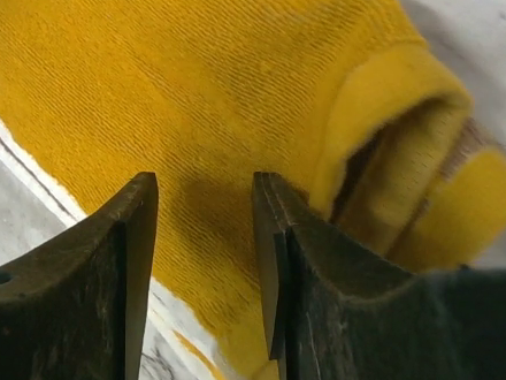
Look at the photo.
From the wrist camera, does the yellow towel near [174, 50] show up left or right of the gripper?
left
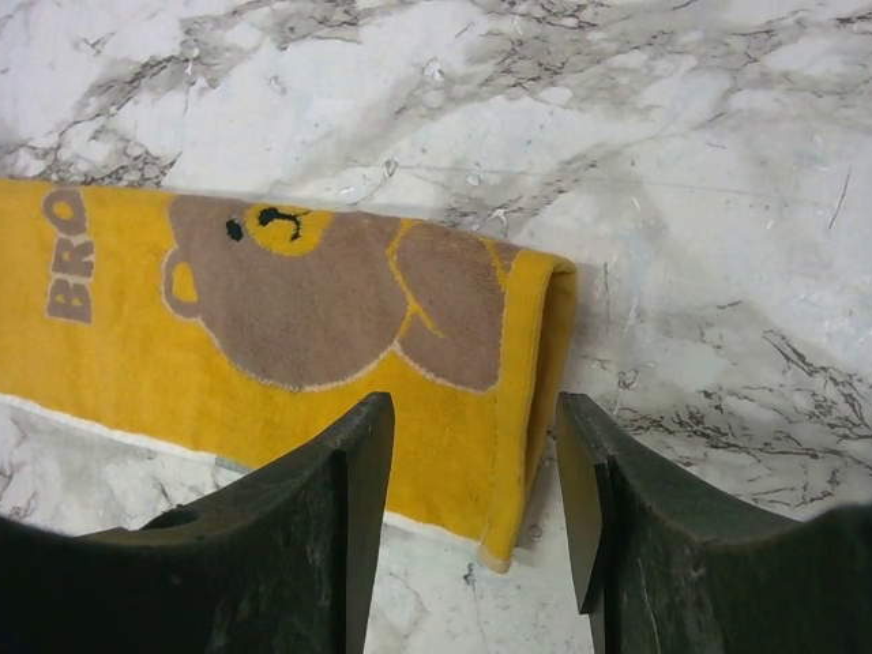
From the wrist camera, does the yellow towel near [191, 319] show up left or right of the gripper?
left
